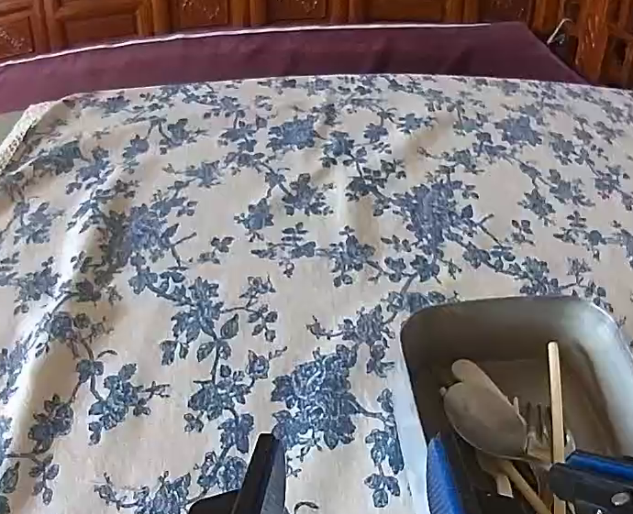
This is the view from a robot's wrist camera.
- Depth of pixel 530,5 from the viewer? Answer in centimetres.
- approx. 120.0 cm
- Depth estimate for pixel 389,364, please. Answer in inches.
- approx. 12.8 in
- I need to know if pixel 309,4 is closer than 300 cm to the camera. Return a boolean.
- true
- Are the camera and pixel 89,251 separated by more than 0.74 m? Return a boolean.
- false
